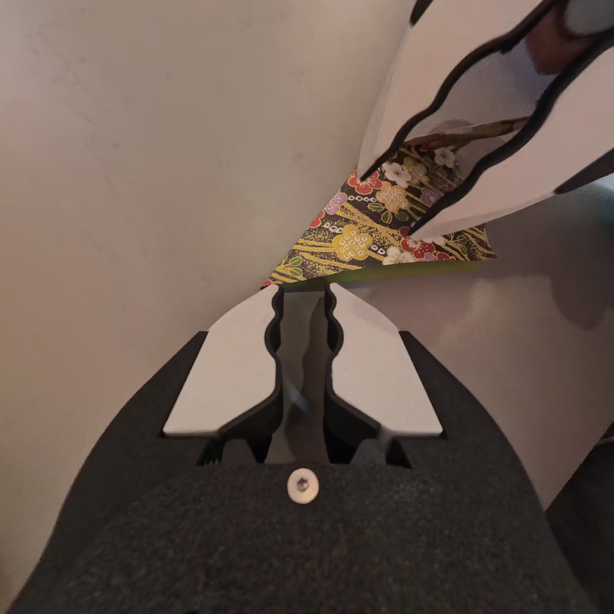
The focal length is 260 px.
Report the point-to-point distance between pixel (x=150, y=422) and pixel (x=606, y=270). Use centimetres. Spell it out.
Answer: Thirty-two centimetres
What's the distance to pixel (x=50, y=184) from the camera position in centimetres? Spell it out.
Answer: Thirteen centimetres
I want to know how far pixel (x=150, y=422) is from the camera. Use centimetres. Spell it out.
Answer: Six centimetres
What is the distance between pixel (x=484, y=262) and pixel (x=600, y=206), measured point to point in centimetres? Spell it out.
Answer: Thirteen centimetres
Where along the depth axis is pixel (x=606, y=270), counting from the camera in centimetres? Spell it out.
Answer: Twenty-one centimetres
